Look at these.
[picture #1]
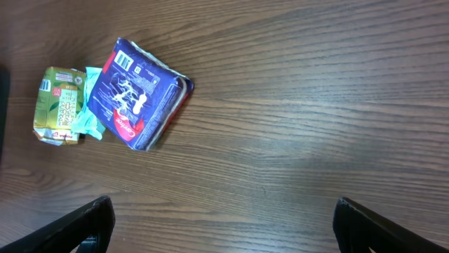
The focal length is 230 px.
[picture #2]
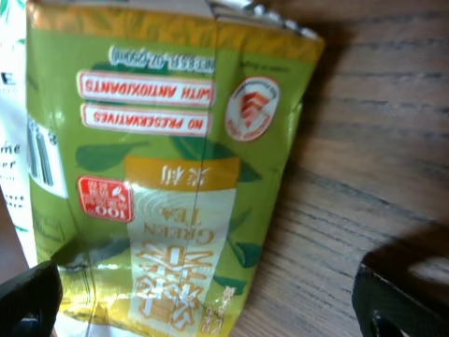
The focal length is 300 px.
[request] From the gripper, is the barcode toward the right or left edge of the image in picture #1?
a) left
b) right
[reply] a
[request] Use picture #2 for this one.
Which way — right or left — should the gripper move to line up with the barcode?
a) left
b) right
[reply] a
